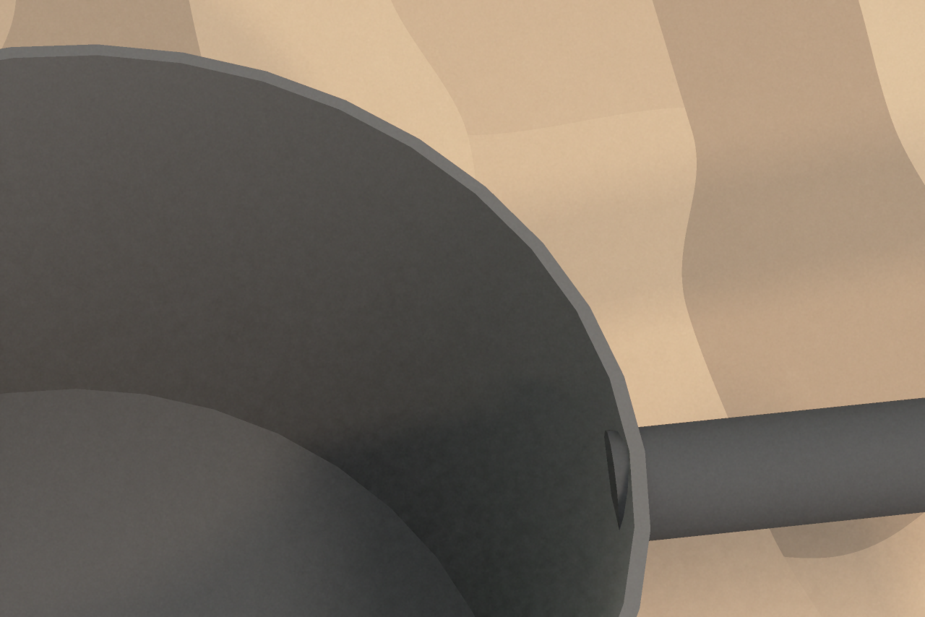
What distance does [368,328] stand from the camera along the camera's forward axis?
0.58 meters

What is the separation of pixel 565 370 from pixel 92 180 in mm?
114

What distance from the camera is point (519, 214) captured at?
681 millimetres

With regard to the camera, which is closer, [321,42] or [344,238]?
[344,238]

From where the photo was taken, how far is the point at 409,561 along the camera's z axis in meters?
0.61

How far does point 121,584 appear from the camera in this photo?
59.1 centimetres

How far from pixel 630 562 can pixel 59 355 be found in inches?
7.17

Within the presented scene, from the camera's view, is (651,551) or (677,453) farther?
(651,551)

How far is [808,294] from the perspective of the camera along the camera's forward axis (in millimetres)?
680

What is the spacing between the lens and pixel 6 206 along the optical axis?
0.57 m

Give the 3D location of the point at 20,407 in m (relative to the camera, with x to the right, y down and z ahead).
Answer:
(-0.103, 0.023, 0.616)

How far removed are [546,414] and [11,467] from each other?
13.8 centimetres

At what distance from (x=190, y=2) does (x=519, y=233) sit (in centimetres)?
21.3

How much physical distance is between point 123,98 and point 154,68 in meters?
0.01

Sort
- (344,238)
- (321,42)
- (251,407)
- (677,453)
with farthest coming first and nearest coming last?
(321,42)
(251,407)
(344,238)
(677,453)

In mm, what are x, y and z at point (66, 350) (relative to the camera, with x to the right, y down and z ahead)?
(-91, 10, 610)

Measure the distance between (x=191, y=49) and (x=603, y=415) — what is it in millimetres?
230

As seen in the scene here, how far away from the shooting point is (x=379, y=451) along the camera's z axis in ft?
1.98

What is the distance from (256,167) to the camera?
0.56 meters

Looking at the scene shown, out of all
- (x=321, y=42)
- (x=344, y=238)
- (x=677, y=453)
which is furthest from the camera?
(x=321, y=42)

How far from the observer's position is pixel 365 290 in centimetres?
57.2

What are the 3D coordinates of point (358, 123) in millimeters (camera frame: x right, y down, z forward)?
(-21, -38, 538)
